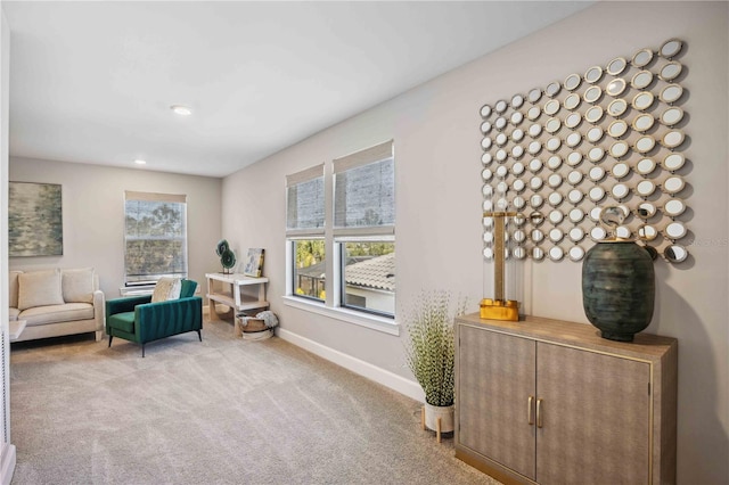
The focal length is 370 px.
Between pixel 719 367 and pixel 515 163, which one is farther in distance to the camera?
pixel 515 163

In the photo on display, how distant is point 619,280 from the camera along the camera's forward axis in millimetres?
1515

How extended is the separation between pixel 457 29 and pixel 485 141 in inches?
26.5

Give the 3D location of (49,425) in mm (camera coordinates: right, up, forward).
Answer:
(-2143, -1244, 2496)

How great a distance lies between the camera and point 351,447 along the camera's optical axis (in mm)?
2217

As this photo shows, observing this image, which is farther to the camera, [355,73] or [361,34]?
[355,73]

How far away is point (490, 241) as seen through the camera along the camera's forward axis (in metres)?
2.33

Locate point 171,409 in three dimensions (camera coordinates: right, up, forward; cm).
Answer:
(-145, -125, 275)

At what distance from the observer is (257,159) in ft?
17.1

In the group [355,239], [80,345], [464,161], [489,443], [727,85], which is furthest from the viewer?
[80,345]

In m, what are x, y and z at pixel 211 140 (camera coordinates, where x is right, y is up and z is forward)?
(-1.75, 1.17, 4.20)

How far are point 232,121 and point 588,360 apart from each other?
342cm

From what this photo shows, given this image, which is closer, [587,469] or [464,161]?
[587,469]

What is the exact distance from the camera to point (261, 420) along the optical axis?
2557mm

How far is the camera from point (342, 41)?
217cm

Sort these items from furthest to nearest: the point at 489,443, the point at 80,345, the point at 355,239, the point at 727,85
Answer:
the point at 80,345
the point at 355,239
the point at 489,443
the point at 727,85

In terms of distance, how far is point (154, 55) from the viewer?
2293mm

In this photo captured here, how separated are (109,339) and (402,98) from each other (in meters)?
4.28

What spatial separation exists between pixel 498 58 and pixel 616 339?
1.76 m

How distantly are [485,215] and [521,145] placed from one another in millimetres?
488

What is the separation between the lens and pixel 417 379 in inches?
101

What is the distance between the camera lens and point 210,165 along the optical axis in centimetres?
554

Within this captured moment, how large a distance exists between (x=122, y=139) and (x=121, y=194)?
1853mm
